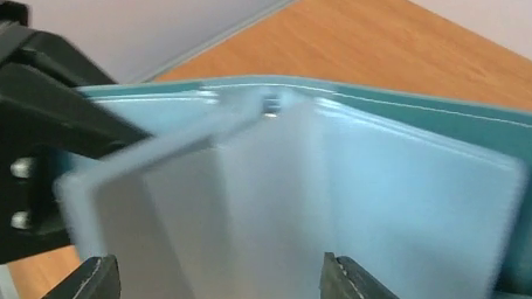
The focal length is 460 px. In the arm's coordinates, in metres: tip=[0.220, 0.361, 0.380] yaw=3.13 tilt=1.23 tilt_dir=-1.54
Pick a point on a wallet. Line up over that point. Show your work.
Wallet: pixel (262, 174)
Where the gripper would land: below the image
Error right in the image ≈ 0.011 m
Error up in the image ≈ 0.034 m
Image right, in the arm's axes = (cos(yaw), sin(yaw)) = (cos(3.13), sin(3.13)) = (-1.000, 0.012)
Image up, in the arm's axes = (-sin(yaw), cos(yaw)) = (-0.012, -1.000)
Move = error right × image right + error up × image up = 0.011 × (-1.000, 0.012) + 0.034 × (-0.012, -1.000) = (-0.011, -0.034) m
Target = tip + move = (0.220, 0.361) + (-0.011, -0.034) = (0.209, 0.327) m
Length of the move = √((-0.011)² + (-0.034)²) = 0.036 m
Lined up before the move (within 0.02 m)? 0.036 ≥ 0.02, so no
